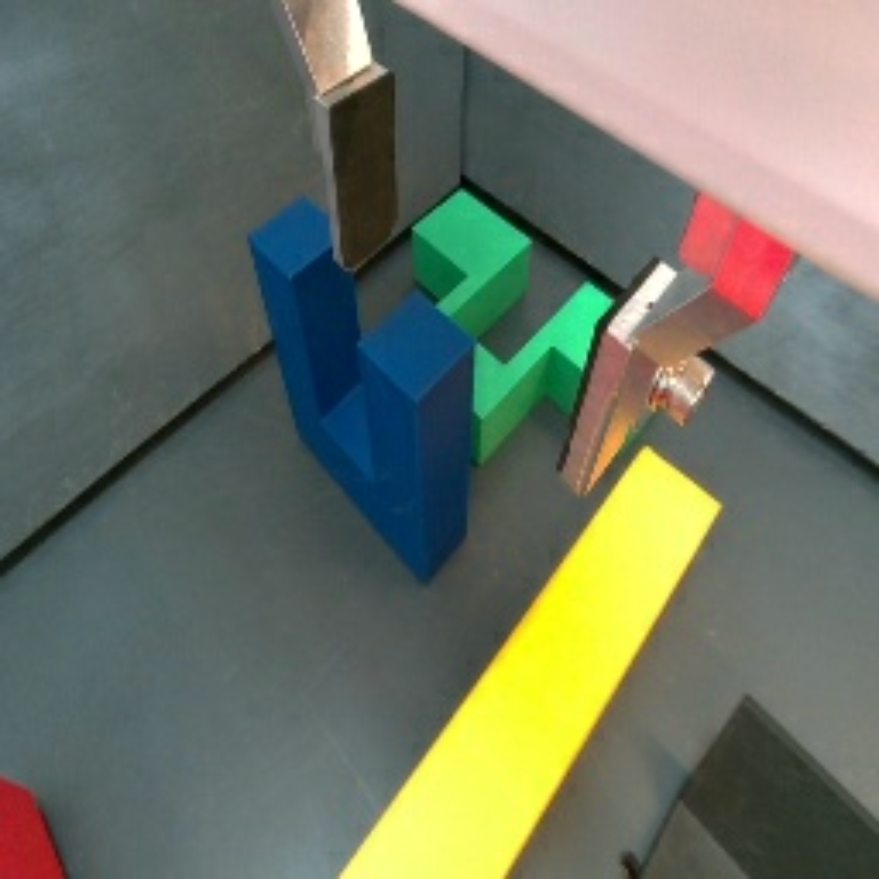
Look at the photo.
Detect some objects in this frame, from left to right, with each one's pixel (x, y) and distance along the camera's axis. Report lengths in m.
- blue U-shaped block: [386, 410], 0.196 m
- green zigzag block: [468, 259], 0.322 m
- yellow rectangular block: [472, 805], 0.178 m

